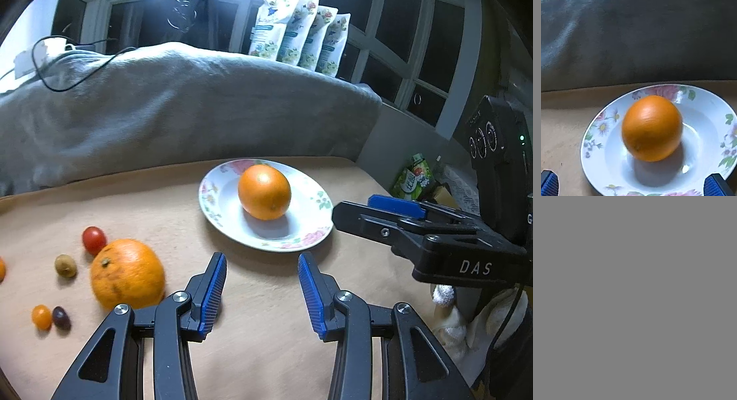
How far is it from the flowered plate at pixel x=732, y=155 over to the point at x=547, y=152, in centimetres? 24.2 centimetres.
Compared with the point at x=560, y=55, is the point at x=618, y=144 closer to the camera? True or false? True.
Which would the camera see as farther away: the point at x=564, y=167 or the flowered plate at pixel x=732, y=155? The point at x=564, y=167.
